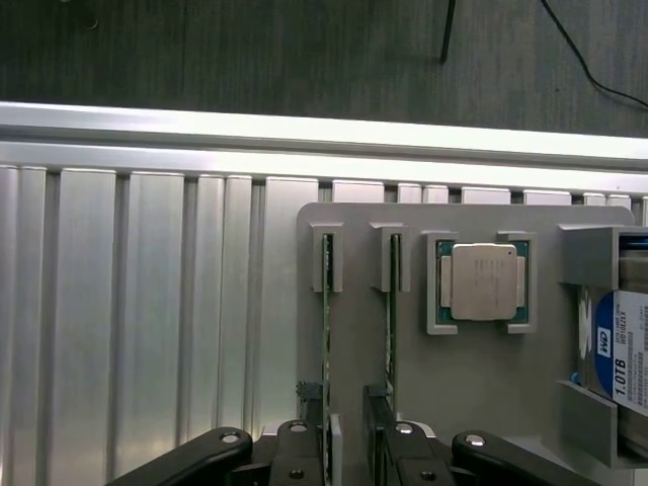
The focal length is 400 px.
Query: i need the depth for the grey holder tray @ column 354, row 264
Result: It's about 9.2 in away.
Query: Judging from the image, how far is pixel column 462, row 200 from the blue-labelled hard drive @ column 621, row 348?
Result: Roughly 4.5 in in a straight line.
Query: Can you tell how far the square silver processor @ column 486, row 282 is from the camera?
Result: Looks like 8.8 in.
